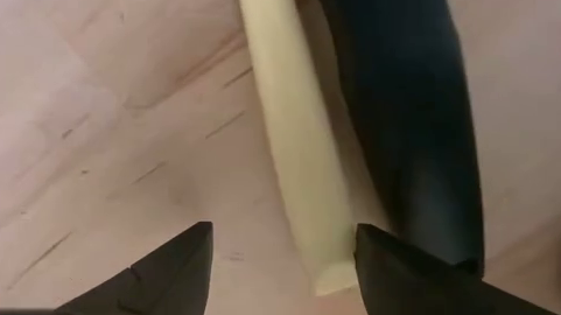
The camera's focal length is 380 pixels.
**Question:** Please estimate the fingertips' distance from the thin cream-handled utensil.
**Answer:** roughly 1.1 inches

